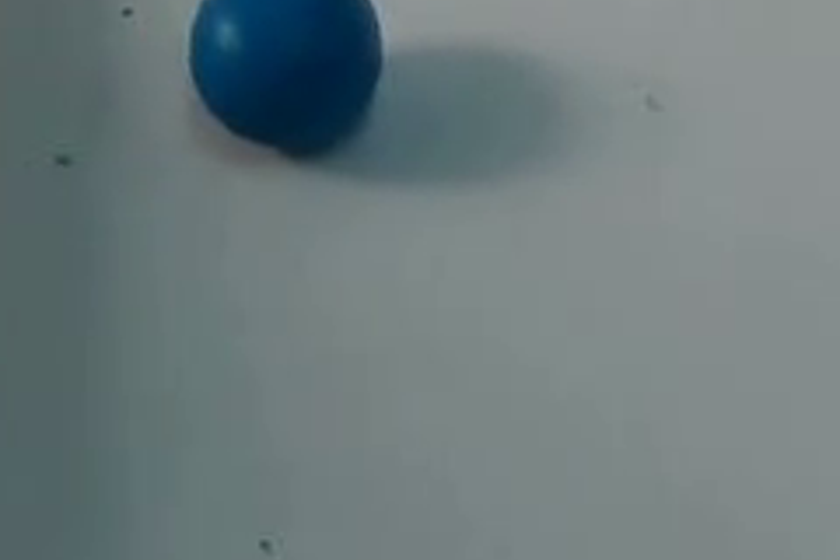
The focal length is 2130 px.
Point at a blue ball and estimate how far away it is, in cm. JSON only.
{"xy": [288, 47], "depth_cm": 46.0}
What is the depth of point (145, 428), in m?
0.455
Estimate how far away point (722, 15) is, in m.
0.488
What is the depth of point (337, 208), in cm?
47.8
